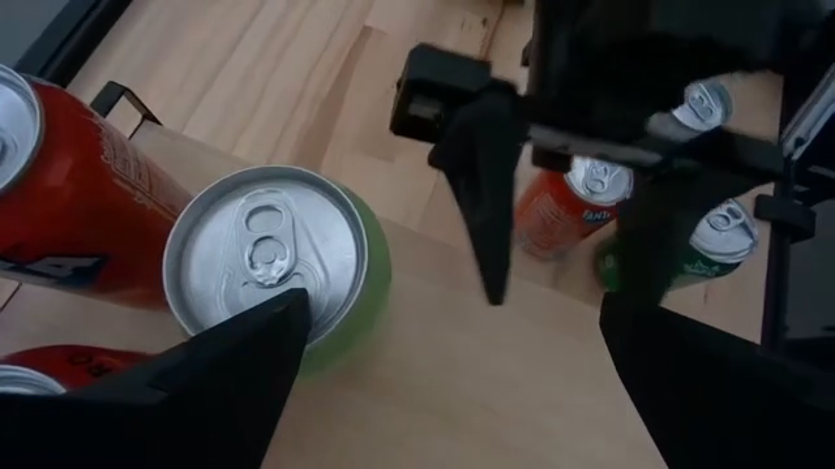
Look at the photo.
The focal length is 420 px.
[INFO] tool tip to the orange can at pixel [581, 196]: 208 mm
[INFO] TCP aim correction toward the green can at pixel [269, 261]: 50 mm to the left; 12 mm up
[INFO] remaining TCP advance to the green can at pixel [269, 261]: 6 mm
